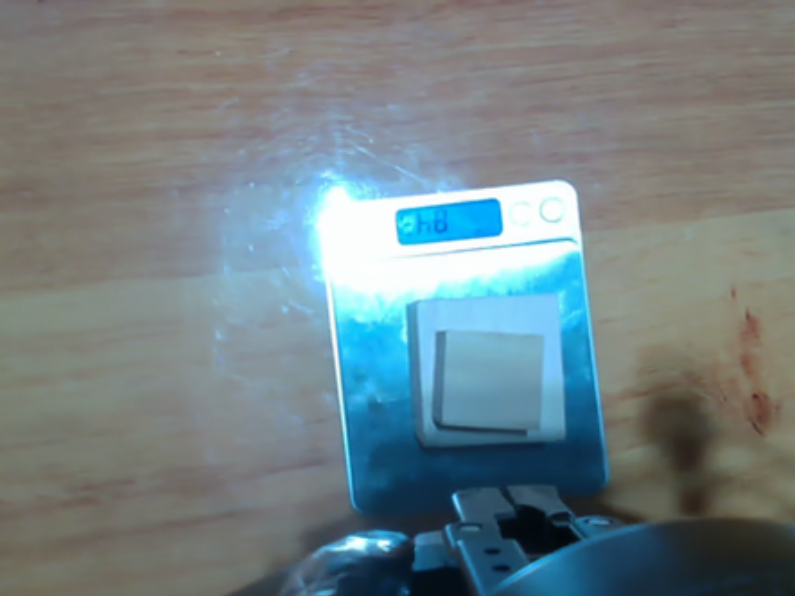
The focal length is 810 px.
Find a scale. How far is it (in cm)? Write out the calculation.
Location: (454, 266)
Endpoints: (337, 358), (590, 330)
Size in the image = √((590 - 337)² + (358 - 330)²) = 255 px
True size ≈ 10.3 cm
Distance from the camera = focal length · true size / size in the image = 810 · 10.3 / 255 = 32.7 cm
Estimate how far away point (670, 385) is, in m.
0.341
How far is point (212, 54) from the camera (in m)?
0.342
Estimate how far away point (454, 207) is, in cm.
33.0
